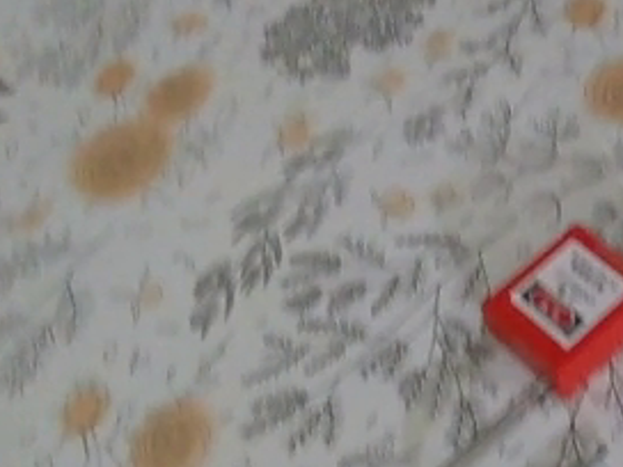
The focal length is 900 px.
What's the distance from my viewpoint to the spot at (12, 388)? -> 34.7 cm.
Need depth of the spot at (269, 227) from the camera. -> 35.9 cm.
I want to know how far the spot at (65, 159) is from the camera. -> 41.6 cm.
